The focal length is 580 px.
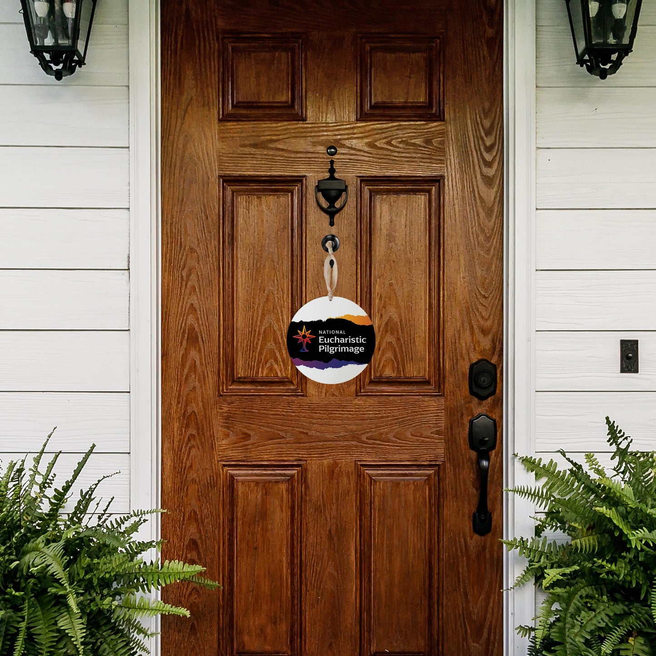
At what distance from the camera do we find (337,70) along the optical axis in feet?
5.16

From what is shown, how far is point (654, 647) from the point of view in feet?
3.85

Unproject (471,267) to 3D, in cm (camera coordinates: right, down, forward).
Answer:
(39, -17, 158)

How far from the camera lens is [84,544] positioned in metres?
1.30

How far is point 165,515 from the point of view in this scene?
1.57m

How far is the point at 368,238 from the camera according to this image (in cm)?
159

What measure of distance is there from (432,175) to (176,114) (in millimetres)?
717

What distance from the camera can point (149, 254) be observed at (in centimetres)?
150

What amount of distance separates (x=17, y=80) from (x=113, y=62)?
0.25 metres

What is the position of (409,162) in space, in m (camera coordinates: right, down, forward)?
(0.22, -0.45, 1.58)

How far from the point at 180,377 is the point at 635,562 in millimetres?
1170

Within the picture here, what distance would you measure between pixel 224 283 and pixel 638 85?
1.22m

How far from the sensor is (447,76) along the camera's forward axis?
1575mm

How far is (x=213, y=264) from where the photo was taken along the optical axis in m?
1.57

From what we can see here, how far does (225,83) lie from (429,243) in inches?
27.9

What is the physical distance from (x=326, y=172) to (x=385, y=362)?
55 centimetres

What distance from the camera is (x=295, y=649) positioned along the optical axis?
5.18ft

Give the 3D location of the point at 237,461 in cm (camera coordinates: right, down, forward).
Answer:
(-25, 37, 158)
